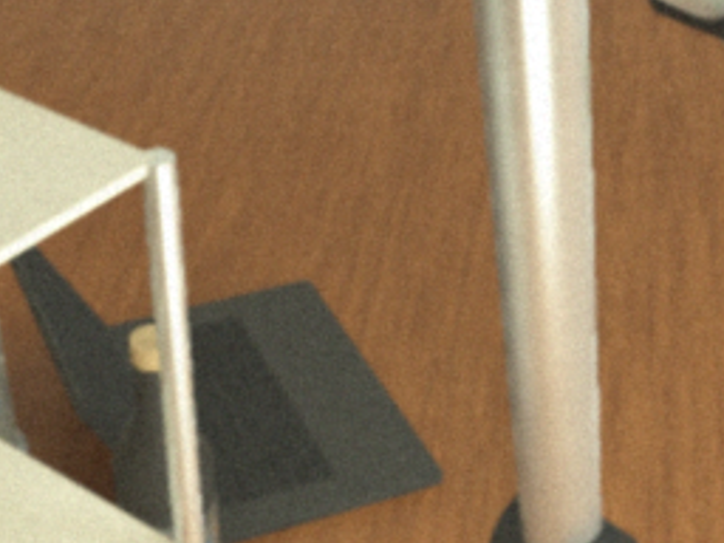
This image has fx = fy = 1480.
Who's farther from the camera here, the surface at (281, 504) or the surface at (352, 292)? The surface at (352, 292).
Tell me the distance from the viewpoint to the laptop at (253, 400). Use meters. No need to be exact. 1.4 meters.
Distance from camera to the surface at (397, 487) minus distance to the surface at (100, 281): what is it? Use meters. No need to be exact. -0.3 meters.
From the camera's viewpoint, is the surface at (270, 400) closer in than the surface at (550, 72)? No.
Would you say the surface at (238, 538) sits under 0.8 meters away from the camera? No.
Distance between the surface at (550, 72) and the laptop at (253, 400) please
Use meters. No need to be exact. 0.8 meters.
